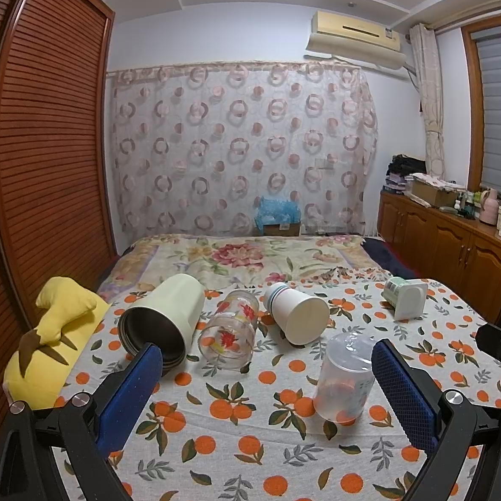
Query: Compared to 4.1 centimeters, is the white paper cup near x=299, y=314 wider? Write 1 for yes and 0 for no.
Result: 1
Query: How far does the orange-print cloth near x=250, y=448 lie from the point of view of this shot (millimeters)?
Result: The orange-print cloth near x=250, y=448 sits about 205 millimeters away.
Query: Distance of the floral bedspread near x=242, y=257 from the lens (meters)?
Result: About 1.307 meters.
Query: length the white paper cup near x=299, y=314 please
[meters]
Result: 0.090 meters, roughly.
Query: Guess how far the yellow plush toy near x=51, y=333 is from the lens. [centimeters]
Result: 39.3 centimeters from the camera.
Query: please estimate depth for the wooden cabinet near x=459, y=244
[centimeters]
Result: 130.0 centimeters.
